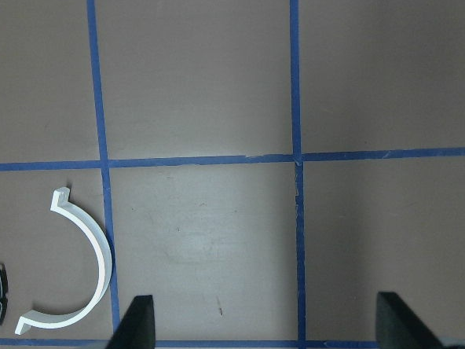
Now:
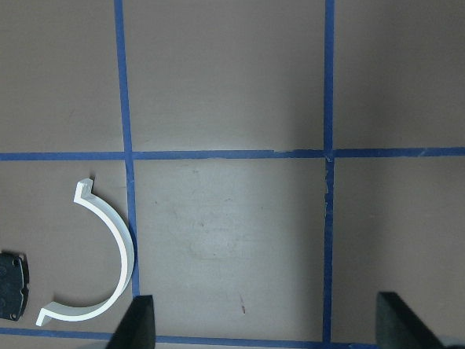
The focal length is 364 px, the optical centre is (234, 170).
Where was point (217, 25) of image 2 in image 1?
[187, 36]
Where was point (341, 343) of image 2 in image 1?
[316, 340]
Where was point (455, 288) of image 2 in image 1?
[422, 283]
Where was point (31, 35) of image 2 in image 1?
[5, 48]
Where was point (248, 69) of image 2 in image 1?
[218, 78]
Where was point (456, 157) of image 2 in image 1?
[418, 158]
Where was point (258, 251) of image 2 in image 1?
[233, 254]
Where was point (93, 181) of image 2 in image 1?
[69, 189]
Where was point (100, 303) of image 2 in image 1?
[79, 310]
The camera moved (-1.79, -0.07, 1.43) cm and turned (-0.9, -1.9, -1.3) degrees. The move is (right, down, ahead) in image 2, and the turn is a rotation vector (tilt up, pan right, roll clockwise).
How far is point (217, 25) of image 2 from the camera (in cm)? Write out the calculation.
Match in image 1: (187, 36)
Lens distortion: small
Corrected for the turn = (187, 36) rotated by (0.9, 1.9, 1.3) degrees = (202, 29)
Parallax in x = 202 - 217 = -15 px
Pixels from centre = 202 - 234 = -32 px
Depth = (focal length · move right - pixels from centre · move ahead) / parallax = (364 · (-1.79) - (-32) · 1.43) / (-15) = (-651.56 - (-45.76)) / (-15) = -605.8 / (-15) = 40.4 cm
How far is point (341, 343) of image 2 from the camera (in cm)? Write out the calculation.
Match in image 1: (316, 340)
Lens distortion: small
Corrected for the turn = (316, 340) rotated by (0.9, 1.9, 1.3) degrees = (324, 336)
Parallax in x = 324 - 341 = -17 px
Pixels from centre = 324 - 234 = 90 px
Depth = (focal length · move right - pixels from centre · move ahead) / parallax = (364 · (-1.79) - 90 · 1.43) / (-17) = (-651.56 - 128.7) / (-17) = -780.26 / (-17) = 45.9 cm
